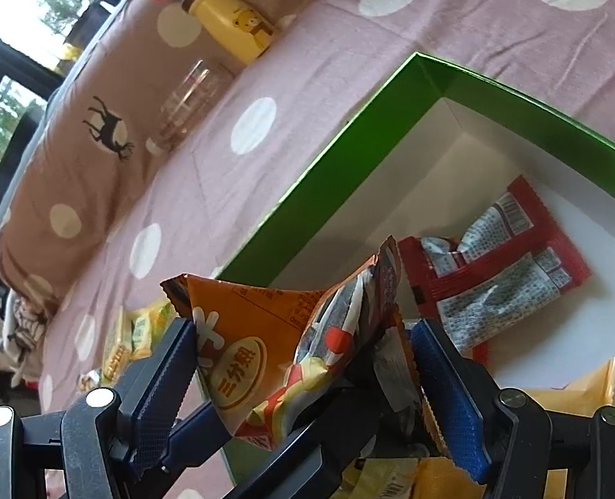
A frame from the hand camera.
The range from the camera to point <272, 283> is 22 centimetres.
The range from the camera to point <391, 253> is 9 centimetres.
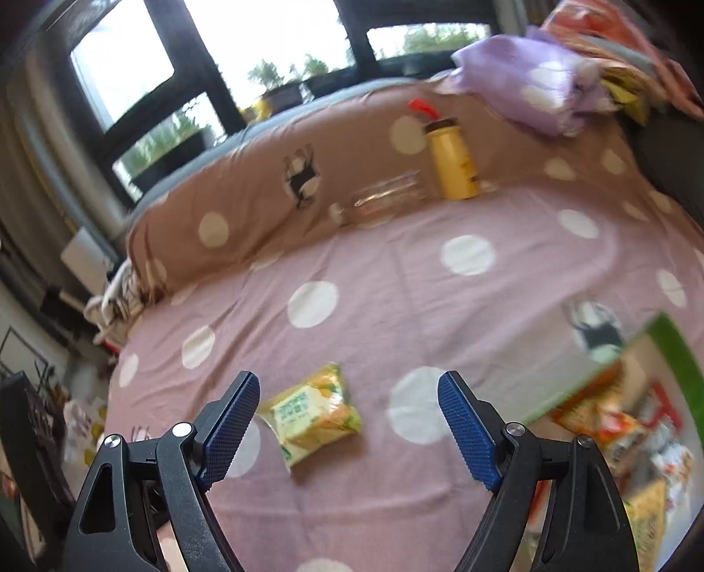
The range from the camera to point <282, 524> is 18 centimetres.
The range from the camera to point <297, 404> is 23 centimetres.
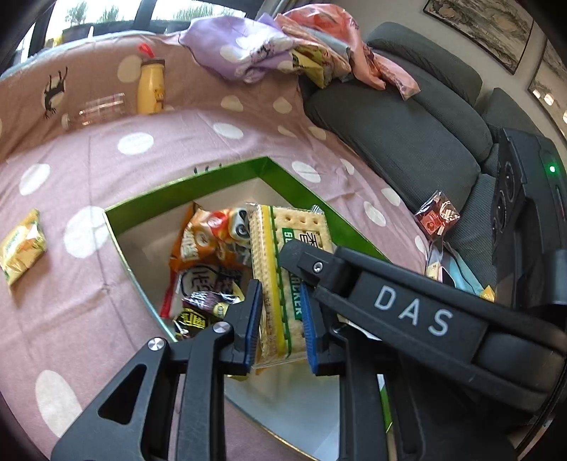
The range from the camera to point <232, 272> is 20 centimetres.
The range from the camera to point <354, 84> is 63 centimetres.
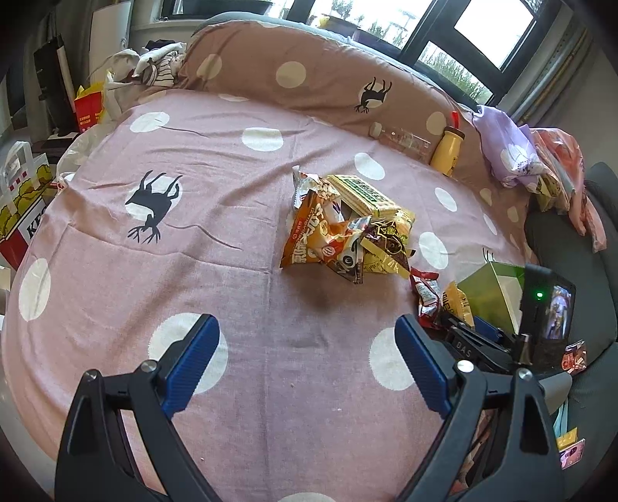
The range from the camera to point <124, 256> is 18 centimetres.
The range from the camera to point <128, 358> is 14 centimetres.
